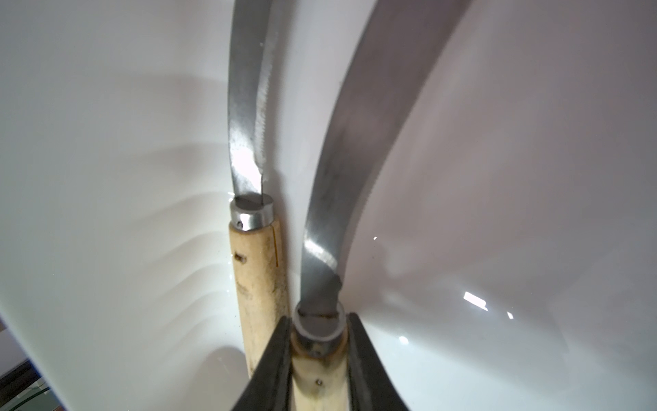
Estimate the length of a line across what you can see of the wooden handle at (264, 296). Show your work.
Physical size ≈ 2.2 cm
Edges: (237, 300), (287, 294)
Size in pixels = √((287 - 237)² + (300 - 294)²) = 50 px
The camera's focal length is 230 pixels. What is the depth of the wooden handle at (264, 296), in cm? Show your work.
Distance = focal length × physical size / size in pixels = 230 × 2.2 / 50 = 10.1 cm
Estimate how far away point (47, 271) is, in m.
0.07
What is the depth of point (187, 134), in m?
0.08
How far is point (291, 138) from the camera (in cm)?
7.9
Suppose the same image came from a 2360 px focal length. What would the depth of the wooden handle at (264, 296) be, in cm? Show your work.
Distance = focal length × physical size / size in pixels = 2360 × 2.2 / 50 = 103.8 cm
